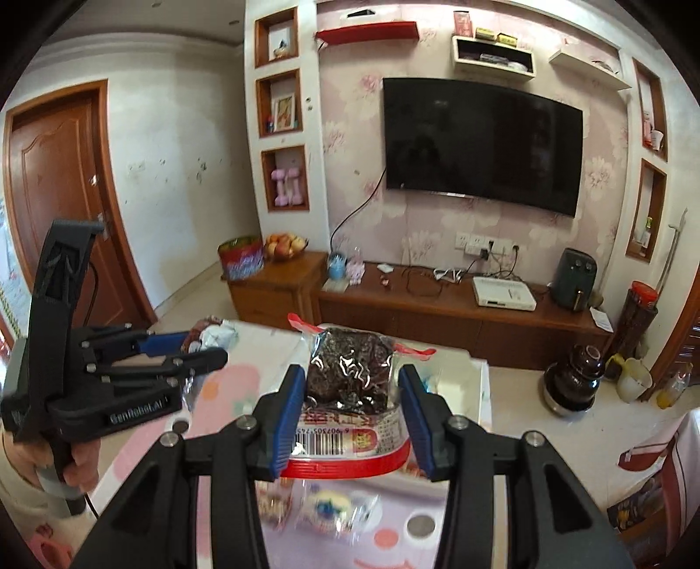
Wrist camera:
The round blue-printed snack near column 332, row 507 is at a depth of 0.27 metres.
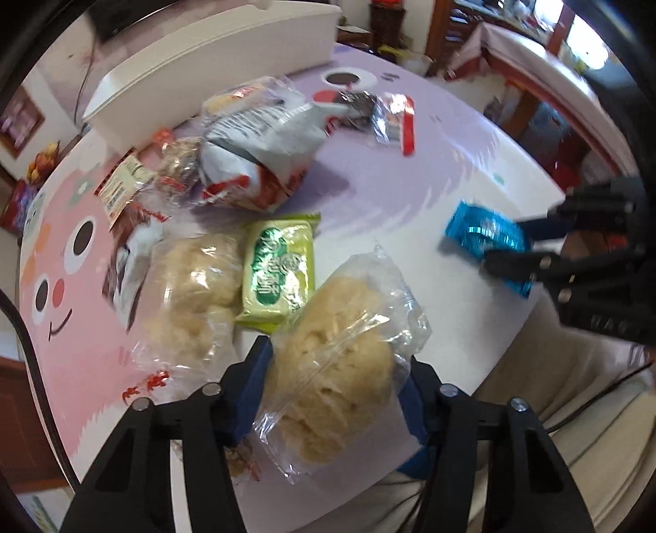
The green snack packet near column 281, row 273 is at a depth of 0.14 metres.
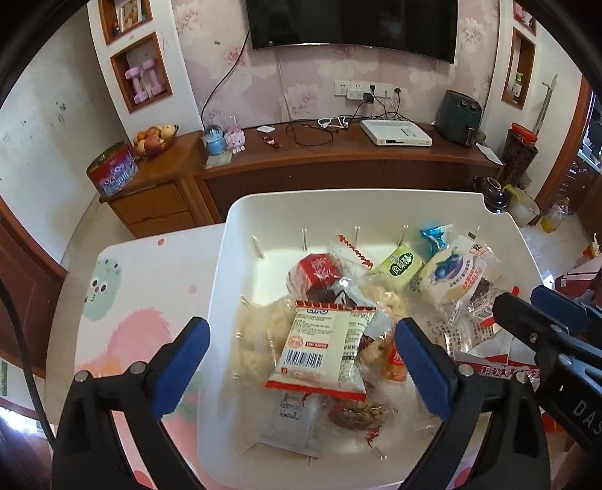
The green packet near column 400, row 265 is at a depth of 0.24 metres.
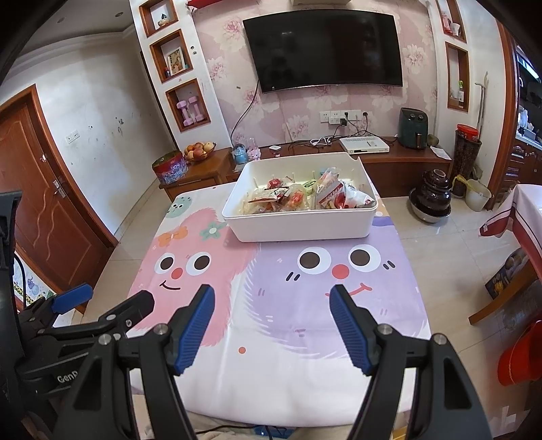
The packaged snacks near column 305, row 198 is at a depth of 0.48 metres.
